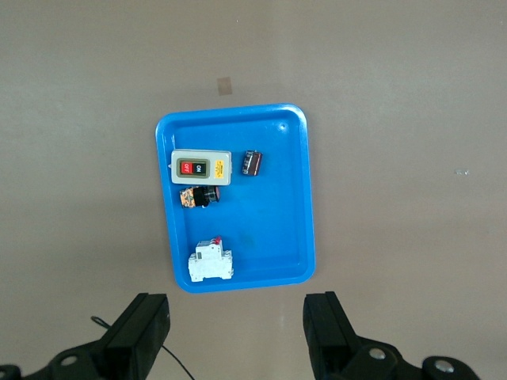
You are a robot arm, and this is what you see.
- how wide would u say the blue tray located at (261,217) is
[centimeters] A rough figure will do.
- 26 centimeters
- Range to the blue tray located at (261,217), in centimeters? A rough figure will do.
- 59 centimeters
